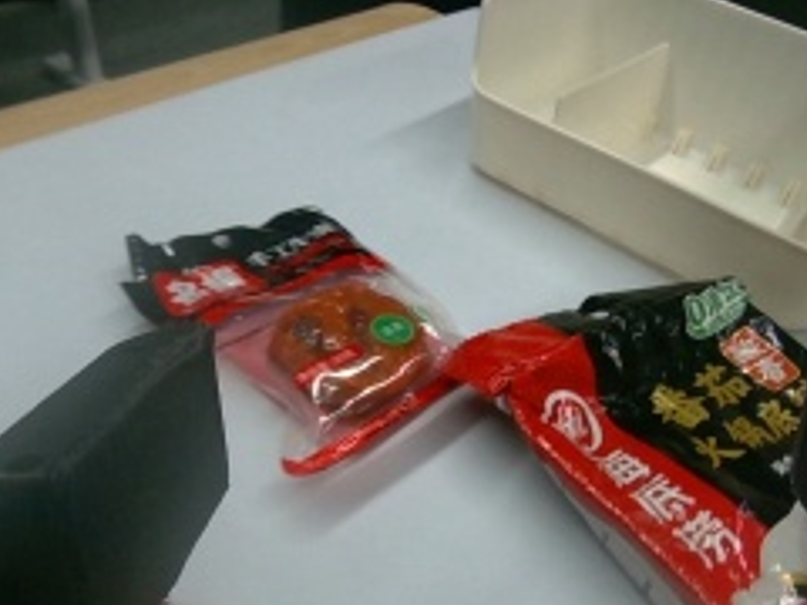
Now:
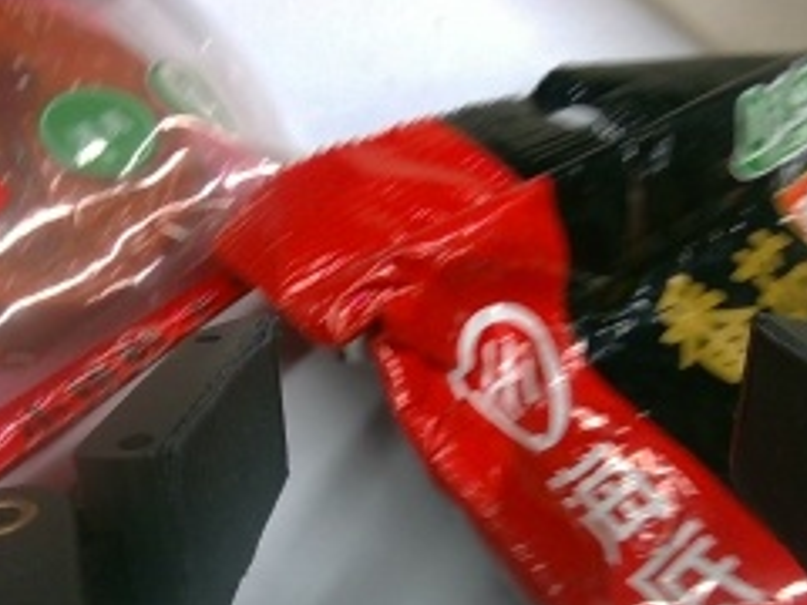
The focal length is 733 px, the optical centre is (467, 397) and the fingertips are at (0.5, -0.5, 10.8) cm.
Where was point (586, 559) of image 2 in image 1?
[611, 487]
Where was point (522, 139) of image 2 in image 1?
[572, 324]
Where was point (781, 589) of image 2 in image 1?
[703, 498]
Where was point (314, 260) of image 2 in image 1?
[481, 368]
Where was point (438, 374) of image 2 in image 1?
[537, 414]
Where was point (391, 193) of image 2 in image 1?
[510, 345]
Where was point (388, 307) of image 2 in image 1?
[512, 380]
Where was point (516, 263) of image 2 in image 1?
[570, 371]
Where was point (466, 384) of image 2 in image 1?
[550, 421]
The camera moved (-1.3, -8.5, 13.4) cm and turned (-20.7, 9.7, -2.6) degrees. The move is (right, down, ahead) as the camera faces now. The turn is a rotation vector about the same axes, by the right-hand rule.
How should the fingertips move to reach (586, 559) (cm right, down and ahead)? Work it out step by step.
Match in image 1: (611, 487)
Lens distortion: small
Without the rotation = (611, 487) rotated by (20.7, -9.7, 2.6) degrees = (487, 222)
Shift in y = 222 - 559 = -337 px
Pixels from centre = 222 - 397 = -175 px
Depth = (focal length * move down - pixels from centre * move ahead) / shift = (733 * (-8.5) - (-175) * 13.4) / (-337) = (-6230.5 - (-2345)) / (-337) = -3885.5 / (-337) = 11.5 cm
Right of the camera = (x - centre x) * depth / focal length = (586 - 467) * 11.5 / 733 = 1.9 cm
Down from the camera = (y - centre y) * depth / focal length = (559 - 397) * 11.5 / 733 = 2.5 cm
Offset = (right, down, depth) - fingertips = (1.9, 2.5, 11.5) - (0.5, -0.5, 10.8) = (1.4, 3.0, 0.7) cm
Between the fingers? no
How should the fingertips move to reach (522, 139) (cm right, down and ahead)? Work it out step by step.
Match in image 1: (572, 324)
Lens distortion: small
Without the rotation = (572, 324) rotated by (20.7, -9.7, 2.6) degrees = (460, 38)
Shift in y = 38 - 139 = -101 px
Pixels from centre = 38 - 397 = -359 px
Depth = (focal length * move down - pixels from centre * move ahead) / shift = (733 * (-8.5) - (-359) * 13.4) / (-101) = (-6230.5 - (-4810.6)) / (-101) = -1419.9 / (-101) = 14.1 cm
Right of the camera = (x - centre x) * depth / focal length = (522 - 467) * 14.1 / 733 = 1.1 cm
Down from the camera = (y - centre y) * depth / focal length = (139 - 397) * 14.1 / 733 = -5.0 cm
Offset = (right, down, depth) - fingertips = (1.1, -5.0, 14.1) - (0.5, -0.5, 10.8) = (0.6, -4.5, 3.3) cm
Between the fingers? no
